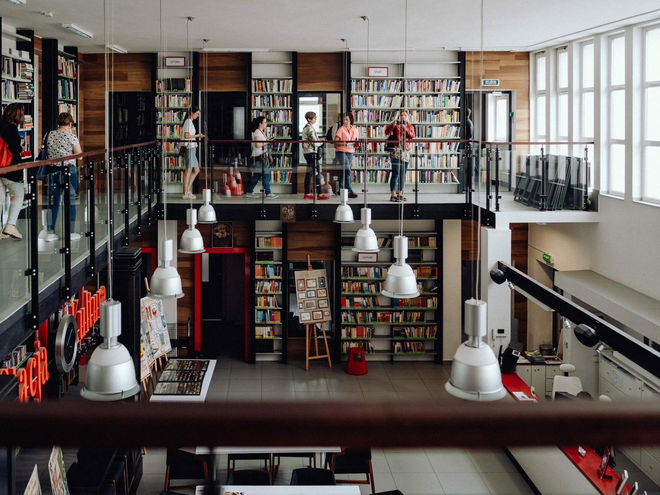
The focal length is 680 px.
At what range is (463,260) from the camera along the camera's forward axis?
42.8ft

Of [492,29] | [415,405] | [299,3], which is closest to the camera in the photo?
[415,405]

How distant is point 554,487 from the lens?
7729 millimetres

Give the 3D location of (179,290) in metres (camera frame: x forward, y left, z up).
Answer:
(5.89, 1.30, -0.37)

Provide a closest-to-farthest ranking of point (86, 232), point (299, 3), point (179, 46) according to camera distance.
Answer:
point (86, 232) < point (299, 3) < point (179, 46)

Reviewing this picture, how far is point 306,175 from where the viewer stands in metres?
11.0

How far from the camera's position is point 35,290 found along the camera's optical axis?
4.97 m

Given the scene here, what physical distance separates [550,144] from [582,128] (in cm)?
158

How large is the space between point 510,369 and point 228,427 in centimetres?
928

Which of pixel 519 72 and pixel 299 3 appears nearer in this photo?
pixel 299 3

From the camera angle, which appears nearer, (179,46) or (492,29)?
(492,29)

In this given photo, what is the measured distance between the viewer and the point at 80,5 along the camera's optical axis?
8.35 meters

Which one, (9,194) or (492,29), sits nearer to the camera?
(9,194)

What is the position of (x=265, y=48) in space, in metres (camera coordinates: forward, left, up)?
(12.10, 1.15, 3.54)

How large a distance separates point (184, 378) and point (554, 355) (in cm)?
680

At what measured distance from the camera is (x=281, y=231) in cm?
1256

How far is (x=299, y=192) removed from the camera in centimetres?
1110

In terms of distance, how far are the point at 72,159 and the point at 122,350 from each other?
113 inches

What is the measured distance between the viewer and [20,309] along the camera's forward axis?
4786mm

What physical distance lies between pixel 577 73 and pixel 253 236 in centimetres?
623

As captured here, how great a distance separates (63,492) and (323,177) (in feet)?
21.5

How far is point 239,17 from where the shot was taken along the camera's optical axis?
9.07 meters

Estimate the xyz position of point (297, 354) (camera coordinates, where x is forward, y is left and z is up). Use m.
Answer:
(12.84, 0.61, -2.03)
